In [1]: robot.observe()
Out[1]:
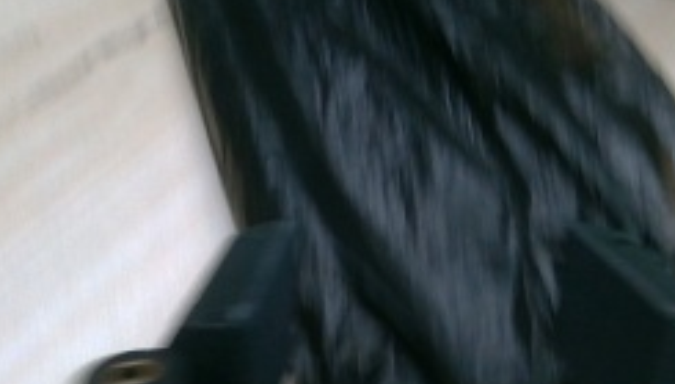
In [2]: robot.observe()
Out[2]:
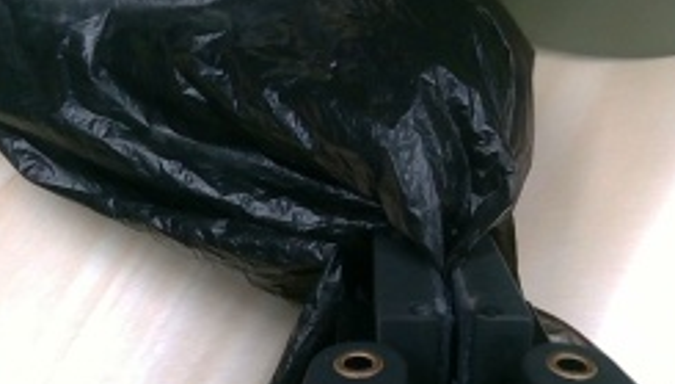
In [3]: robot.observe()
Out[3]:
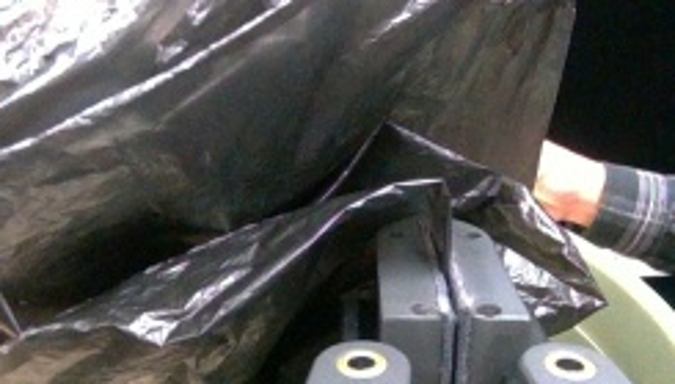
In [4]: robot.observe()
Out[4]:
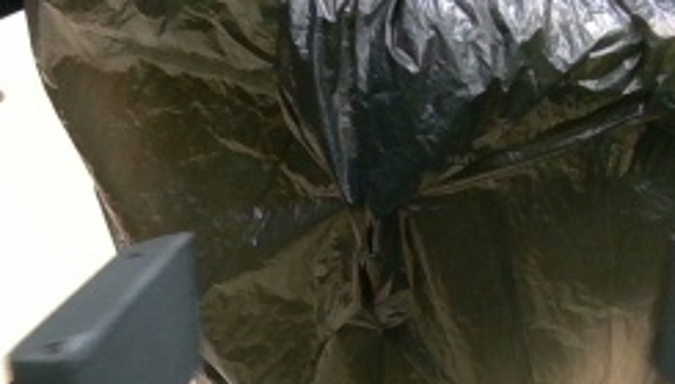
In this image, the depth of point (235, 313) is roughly 12.7 centimetres.
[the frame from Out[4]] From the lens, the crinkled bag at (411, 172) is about 10.2 centimetres away.
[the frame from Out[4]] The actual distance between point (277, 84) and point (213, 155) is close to 2.7 centimetres.
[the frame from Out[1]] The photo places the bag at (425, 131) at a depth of 17.5 centimetres.
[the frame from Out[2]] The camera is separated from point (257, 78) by 9.8 centimetres.
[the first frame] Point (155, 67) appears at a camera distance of 20.6 centimetres.
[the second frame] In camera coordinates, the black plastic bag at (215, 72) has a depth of 10.0 centimetres.
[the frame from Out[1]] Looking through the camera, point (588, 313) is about 8.7 centimetres away.
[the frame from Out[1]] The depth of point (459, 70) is 18.5 centimetres.
